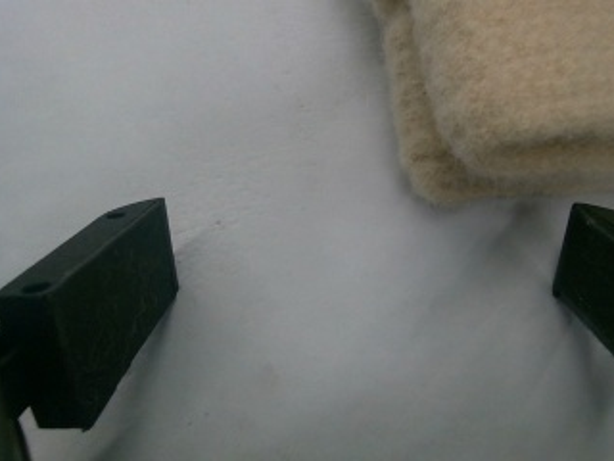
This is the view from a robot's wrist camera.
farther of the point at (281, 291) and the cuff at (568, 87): The point at (281, 291)
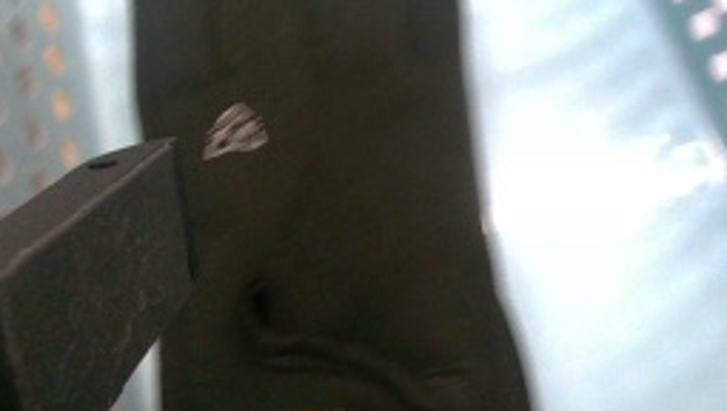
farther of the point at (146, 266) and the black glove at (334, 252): The black glove at (334, 252)
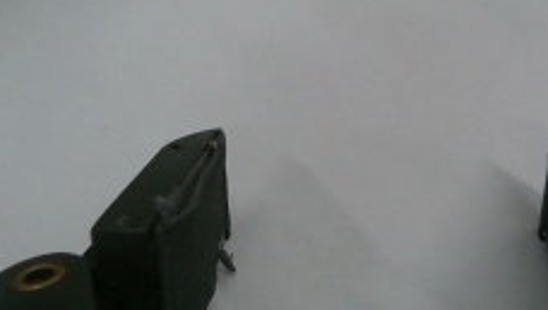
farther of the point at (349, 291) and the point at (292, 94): The point at (292, 94)
